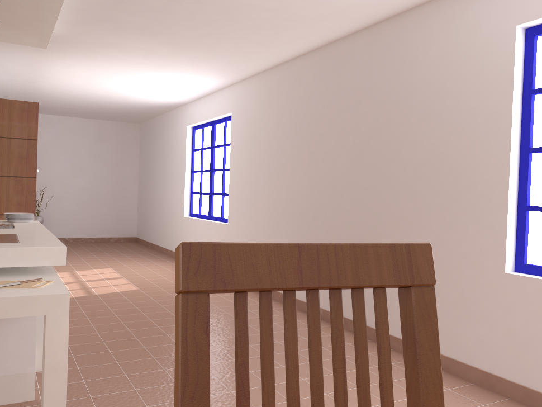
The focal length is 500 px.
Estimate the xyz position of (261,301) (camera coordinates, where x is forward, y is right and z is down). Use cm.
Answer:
(58, -1, 11)

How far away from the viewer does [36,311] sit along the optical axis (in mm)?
2133

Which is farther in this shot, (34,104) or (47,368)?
(34,104)

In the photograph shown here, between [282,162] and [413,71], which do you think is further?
[282,162]

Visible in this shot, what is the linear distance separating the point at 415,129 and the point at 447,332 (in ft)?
4.61

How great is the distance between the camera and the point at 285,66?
5.18 m

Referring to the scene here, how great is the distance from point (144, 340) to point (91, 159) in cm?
715

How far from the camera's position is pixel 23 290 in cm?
221

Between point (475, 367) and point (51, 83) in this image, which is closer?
point (475, 367)

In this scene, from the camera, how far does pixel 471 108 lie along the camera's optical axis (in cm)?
312

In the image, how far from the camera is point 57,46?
16.1 ft

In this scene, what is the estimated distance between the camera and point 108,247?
9250mm

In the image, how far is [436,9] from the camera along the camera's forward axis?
134 inches

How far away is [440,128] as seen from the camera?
3345 millimetres

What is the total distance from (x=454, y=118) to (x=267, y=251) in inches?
117

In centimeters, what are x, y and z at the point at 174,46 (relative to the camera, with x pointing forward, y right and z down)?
(476, -93, -151)

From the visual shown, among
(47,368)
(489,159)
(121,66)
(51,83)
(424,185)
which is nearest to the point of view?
(47,368)

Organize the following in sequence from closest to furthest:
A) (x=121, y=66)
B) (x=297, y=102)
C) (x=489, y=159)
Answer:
(x=489, y=159) → (x=297, y=102) → (x=121, y=66)

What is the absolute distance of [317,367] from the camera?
59 centimetres

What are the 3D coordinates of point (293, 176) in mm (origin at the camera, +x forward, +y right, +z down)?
(4983, 228, -272)

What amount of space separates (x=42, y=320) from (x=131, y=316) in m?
1.42

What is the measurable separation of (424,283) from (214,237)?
20.4 ft

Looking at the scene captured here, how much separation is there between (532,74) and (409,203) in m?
1.15
